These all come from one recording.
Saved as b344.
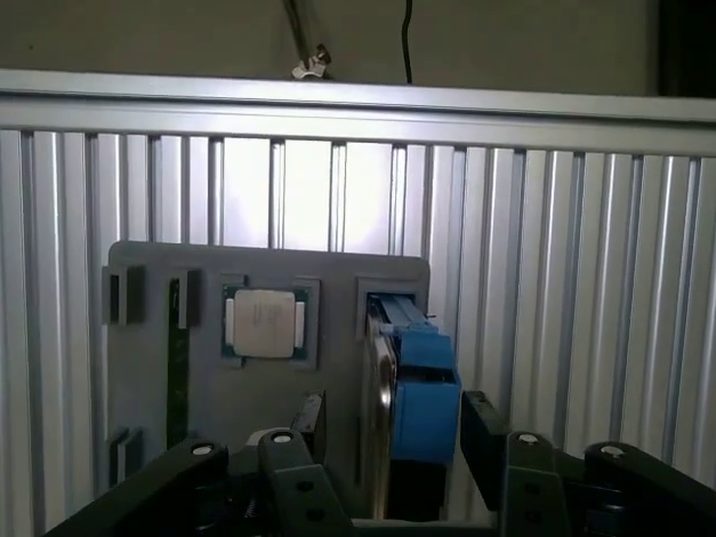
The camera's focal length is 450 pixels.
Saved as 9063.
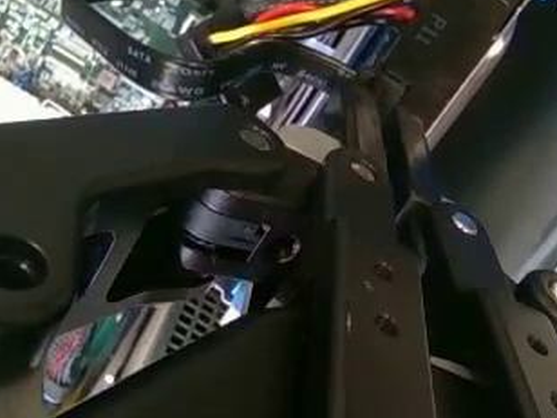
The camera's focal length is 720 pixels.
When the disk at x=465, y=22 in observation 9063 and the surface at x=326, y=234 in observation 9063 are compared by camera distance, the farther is the disk at x=465, y=22 in observation 9063.
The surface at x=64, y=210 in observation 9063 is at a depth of 8.1 centimetres.
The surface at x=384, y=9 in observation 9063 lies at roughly 14.8 centimetres from the camera.
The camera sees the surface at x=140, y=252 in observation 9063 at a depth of 10.6 centimetres.
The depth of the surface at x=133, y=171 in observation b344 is 29.0 centimetres.
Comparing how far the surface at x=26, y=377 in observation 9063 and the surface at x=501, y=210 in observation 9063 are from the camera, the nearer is the surface at x=26, y=377 in observation 9063.
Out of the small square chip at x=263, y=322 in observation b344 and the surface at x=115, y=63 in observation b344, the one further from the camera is the surface at x=115, y=63 in observation b344.
